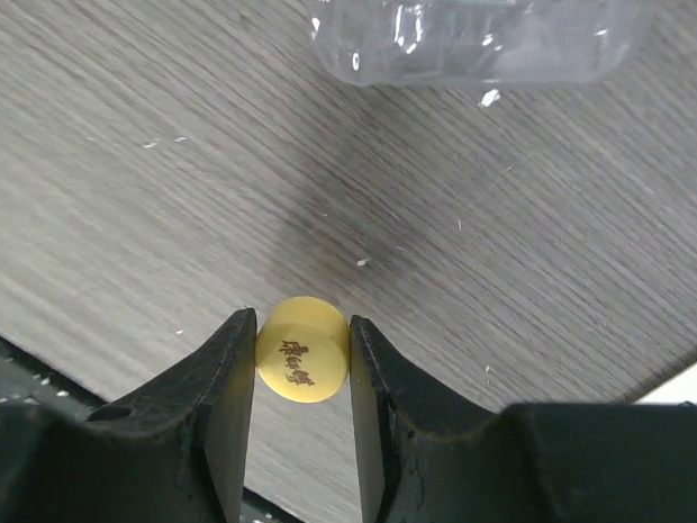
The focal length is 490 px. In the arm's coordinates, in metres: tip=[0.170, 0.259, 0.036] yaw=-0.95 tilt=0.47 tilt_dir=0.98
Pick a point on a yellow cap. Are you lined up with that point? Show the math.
Yellow cap: at (304, 334)
Spot straight below the gripper: (301, 326)
Gap right in the picture ≈ 0.002 m
Gap up in the picture ≈ 0.003 m
Picture right, in the arm's axes = (cos(yaw), sin(yaw)) = (cos(-0.95), sin(-0.95)) = (0.582, -0.813)
Picture up, in the arm's axes = (-sin(yaw), cos(yaw)) = (0.813, 0.582)
Move = gap right × picture right + gap up × picture up = 0.002 × (0.582, -0.813) + 0.003 × (0.813, 0.582) = (0.004, 0.000) m
Target = tip + move = (0.170, 0.259) + (0.004, 0.000) = (0.174, 0.259) m
Length of the move = √(0.004² + 0.000²) = 0.004 m
Lined up (within 0.02 m)? 0.004 < 0.02, so yes
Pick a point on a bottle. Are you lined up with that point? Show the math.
Bottle: at (387, 42)
Spot straight below the gripper: (301, 326)
Gap right in the picture ≈ 0.021 m
Gap up in the picture ≈ 0.079 m
Picture right, in the arm's axes = (cos(yaw), sin(yaw)) = (cos(-0.95), sin(-0.95)) = (0.582, -0.813)
Picture up, in the arm's axes = (-sin(yaw), cos(yaw)) = (0.813, 0.582)
Move = gap right × picture right + gap up × picture up = 0.021 × (0.582, -0.813) + 0.079 × (0.813, 0.582) = (0.076, 0.029) m
Target = tip + move = (0.170, 0.259) + (0.076, 0.029) = (0.246, 0.288) m
Length of the move = √(0.076² + 0.029²) = 0.081 m
Lined up (within 0.02 m)? 0.081 ≥ 0.02, so no
